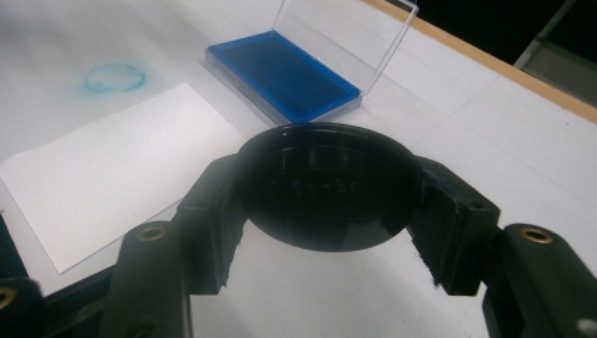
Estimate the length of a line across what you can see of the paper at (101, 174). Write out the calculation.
True span: about 14.6 cm
Edge pixels: (27, 220), (211, 107)
Span in the image = sqrt((211 - 27)^2 + (220 - 107)^2) = 216 px
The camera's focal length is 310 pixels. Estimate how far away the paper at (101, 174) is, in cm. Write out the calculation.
Depth = focal length * true span / span in the image = 310 * 14.6 / 216 = 21.0 cm
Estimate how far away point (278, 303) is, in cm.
16.9
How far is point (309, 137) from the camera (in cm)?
9.6
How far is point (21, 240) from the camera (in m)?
0.17
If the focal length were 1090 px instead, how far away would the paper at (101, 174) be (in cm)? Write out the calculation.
Depth = focal length * true span / span in the image = 1090 * 14.6 / 216 = 73.7 cm
